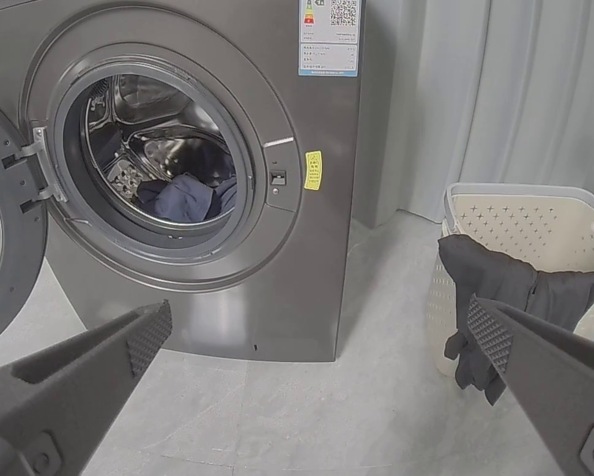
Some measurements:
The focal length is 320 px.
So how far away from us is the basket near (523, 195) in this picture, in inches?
24.1 in

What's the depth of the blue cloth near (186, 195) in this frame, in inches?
25.6 in

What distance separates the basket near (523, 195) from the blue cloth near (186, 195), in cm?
73.8 cm

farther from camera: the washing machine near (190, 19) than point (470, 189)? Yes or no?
no

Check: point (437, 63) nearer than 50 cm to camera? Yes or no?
no

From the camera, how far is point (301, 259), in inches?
19.5 in

